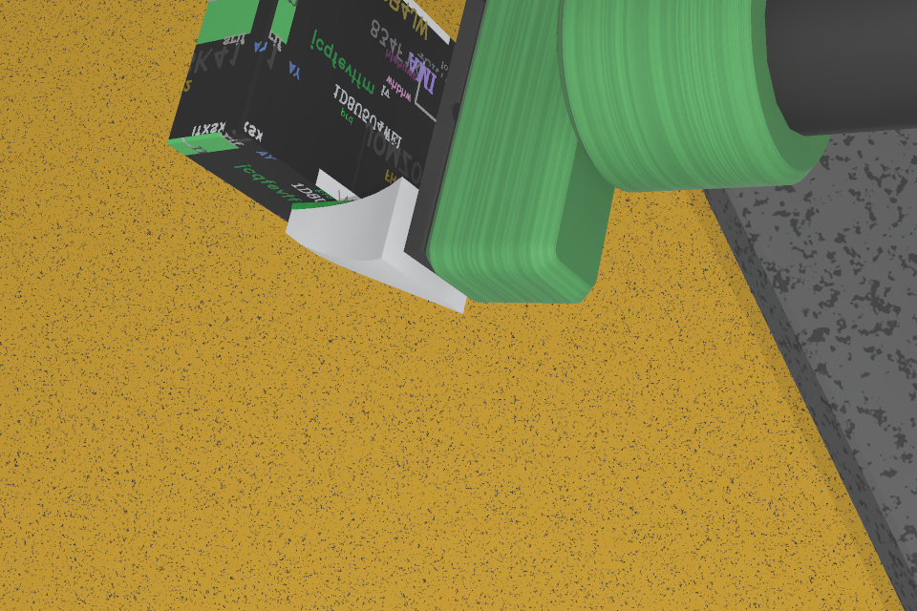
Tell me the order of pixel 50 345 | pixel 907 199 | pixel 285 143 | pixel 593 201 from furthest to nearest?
pixel 50 345
pixel 907 199
pixel 285 143
pixel 593 201

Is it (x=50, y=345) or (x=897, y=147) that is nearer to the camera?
(x=897, y=147)

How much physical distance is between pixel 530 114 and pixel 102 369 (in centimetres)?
90.1

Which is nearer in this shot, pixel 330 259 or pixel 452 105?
pixel 452 105

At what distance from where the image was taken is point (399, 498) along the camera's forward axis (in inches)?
42.18

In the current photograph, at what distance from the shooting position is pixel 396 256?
0.939 feet

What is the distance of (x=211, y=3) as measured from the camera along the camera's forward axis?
318 mm

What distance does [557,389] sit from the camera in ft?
3.586

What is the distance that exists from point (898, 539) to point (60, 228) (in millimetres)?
922

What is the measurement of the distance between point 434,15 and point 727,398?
46.9cm

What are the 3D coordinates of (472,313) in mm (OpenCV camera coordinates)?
(13, 8, 1111)

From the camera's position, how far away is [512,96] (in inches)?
11.15

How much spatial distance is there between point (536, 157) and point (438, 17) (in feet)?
3.104

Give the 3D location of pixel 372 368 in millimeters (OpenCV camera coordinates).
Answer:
(-80, 58, 1100)

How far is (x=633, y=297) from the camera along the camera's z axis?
3.649 feet

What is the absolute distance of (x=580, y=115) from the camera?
0.264 m

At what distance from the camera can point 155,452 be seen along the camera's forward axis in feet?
3.559

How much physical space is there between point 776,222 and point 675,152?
172 mm

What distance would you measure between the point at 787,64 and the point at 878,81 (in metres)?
0.018

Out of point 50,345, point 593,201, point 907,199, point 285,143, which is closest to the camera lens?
point 593,201

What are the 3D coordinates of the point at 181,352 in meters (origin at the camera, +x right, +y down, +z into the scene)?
(-0.257, 0.044, 1.107)

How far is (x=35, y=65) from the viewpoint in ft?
3.866

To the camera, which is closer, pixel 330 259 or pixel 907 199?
pixel 330 259
